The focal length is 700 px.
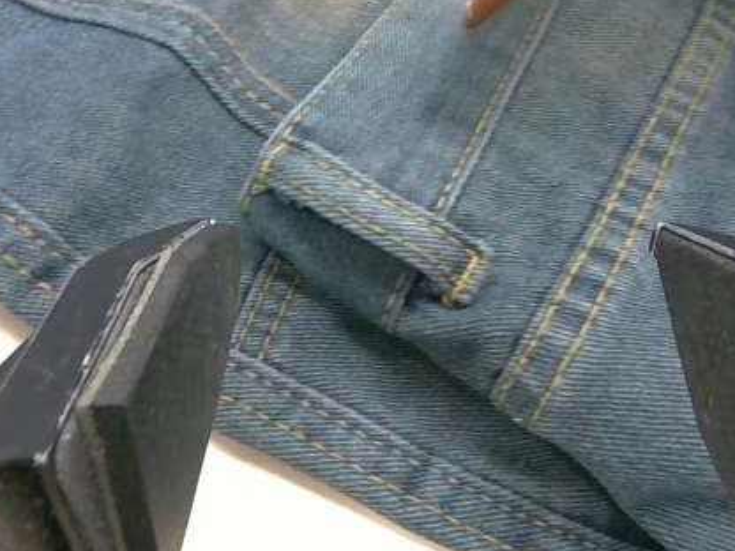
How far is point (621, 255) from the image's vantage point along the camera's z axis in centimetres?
14.8

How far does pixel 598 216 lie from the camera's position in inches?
6.07

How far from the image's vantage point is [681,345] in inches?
3.77

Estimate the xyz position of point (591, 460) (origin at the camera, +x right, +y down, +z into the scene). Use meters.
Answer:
(0.044, 0.036, 0.136)

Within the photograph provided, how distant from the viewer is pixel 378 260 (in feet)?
0.476

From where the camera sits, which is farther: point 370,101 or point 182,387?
point 370,101

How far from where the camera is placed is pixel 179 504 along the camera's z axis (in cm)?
7.6

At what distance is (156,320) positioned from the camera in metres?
0.070

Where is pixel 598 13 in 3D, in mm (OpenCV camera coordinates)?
(61, -70, 176)

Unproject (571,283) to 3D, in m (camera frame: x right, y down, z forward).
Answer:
(0.043, 0.002, 0.144)

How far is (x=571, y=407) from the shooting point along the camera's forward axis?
13.6 centimetres

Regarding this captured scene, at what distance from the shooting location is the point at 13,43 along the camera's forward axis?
17.4 cm

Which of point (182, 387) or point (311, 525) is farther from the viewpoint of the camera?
point (311, 525)

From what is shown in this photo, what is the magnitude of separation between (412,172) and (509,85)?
3.8 centimetres

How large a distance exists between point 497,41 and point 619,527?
11.7cm

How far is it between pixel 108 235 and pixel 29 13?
7.1 centimetres

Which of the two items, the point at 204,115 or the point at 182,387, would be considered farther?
the point at 204,115

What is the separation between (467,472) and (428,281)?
41 mm

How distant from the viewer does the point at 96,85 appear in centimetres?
16.9

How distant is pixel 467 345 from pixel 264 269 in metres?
0.050

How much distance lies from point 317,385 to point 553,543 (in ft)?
0.192
